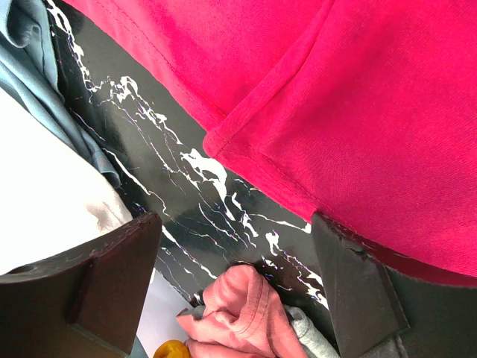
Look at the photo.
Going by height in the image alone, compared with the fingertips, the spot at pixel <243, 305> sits lower.
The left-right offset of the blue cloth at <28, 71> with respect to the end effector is 17.2 centimeters left.
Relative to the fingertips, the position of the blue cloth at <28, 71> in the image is higher.
